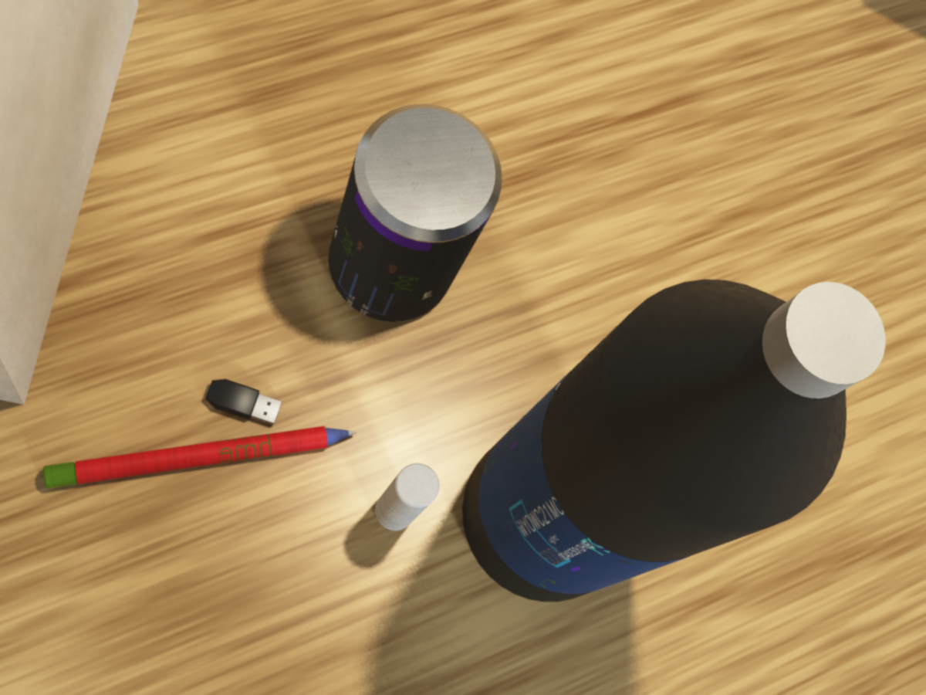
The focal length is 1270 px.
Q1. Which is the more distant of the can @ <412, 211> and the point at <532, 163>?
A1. In terms of distance to the camera, between the can @ <412, 211> and the point at <532, 163> the larger belongs to the point at <532, 163>.

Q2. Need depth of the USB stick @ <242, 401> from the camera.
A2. Looking through the camera, the USB stick @ <242, 401> is about 625 millimetres away.

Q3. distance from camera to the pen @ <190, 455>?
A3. From where the picture was taken, the pen @ <190, 455> is about 609 millimetres away.

